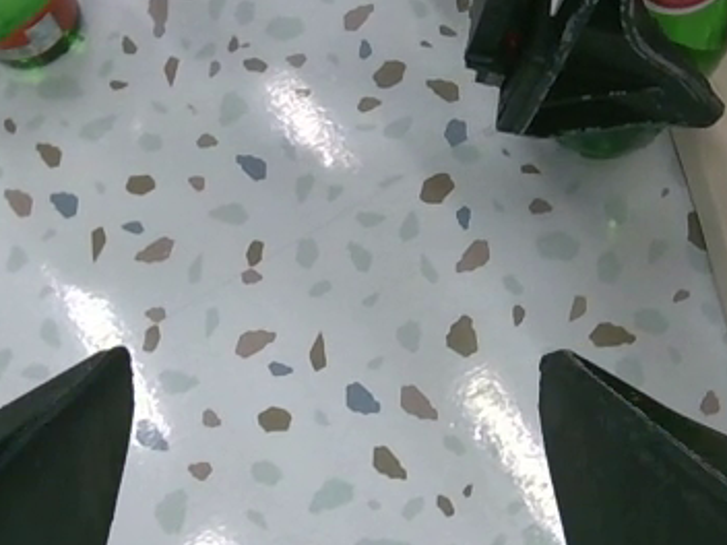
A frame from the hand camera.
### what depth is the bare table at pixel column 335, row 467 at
approx. 0.377 metres

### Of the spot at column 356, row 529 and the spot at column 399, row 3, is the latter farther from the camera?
yes

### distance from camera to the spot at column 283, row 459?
approx. 0.380 metres

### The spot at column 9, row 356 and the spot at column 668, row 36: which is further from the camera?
the spot at column 9, row 356

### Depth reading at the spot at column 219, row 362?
approx. 0.397 metres

